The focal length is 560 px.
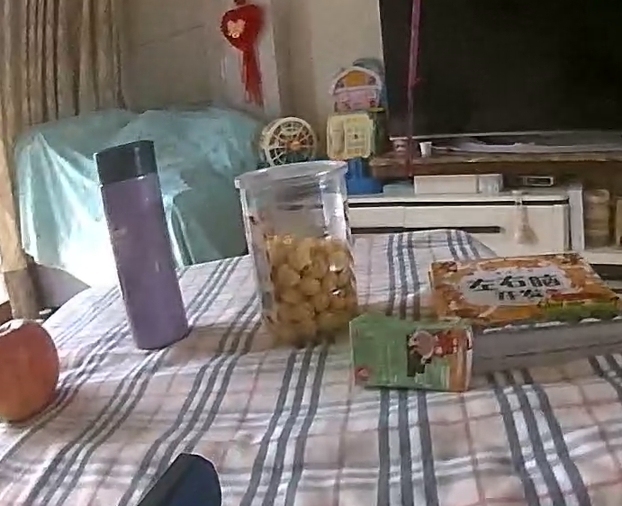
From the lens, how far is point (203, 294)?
654 millimetres

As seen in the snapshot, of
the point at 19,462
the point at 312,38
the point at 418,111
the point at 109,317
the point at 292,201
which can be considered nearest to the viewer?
the point at 19,462

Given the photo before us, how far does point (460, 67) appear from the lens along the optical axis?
185.2 cm

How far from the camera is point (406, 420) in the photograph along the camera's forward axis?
33.4 cm

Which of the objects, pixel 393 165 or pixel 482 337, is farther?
pixel 393 165

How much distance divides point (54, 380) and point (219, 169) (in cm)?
167.5

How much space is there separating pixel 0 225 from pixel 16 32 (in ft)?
2.68

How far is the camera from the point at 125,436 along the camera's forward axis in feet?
1.23

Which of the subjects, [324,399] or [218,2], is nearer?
[324,399]

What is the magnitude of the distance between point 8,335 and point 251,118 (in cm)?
202.3

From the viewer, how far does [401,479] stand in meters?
0.28

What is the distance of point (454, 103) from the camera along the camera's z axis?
6.245ft

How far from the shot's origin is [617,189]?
171.5 cm

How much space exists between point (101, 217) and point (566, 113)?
66.83 inches

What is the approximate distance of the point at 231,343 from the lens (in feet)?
1.65

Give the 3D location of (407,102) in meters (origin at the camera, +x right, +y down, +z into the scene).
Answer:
(0.335, -0.556, 1.966)

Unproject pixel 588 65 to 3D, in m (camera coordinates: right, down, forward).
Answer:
(0.903, -0.663, 1.640)

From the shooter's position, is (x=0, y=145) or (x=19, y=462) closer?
(x=19, y=462)

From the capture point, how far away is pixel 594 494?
0.23 metres

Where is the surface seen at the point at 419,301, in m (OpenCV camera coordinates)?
(0.102, 0.046, 0.519)

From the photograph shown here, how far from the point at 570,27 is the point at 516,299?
5.273 feet

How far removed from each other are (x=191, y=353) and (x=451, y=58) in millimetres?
1677

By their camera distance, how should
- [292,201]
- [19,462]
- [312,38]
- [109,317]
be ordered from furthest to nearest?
1. [312,38]
2. [109,317]
3. [292,201]
4. [19,462]
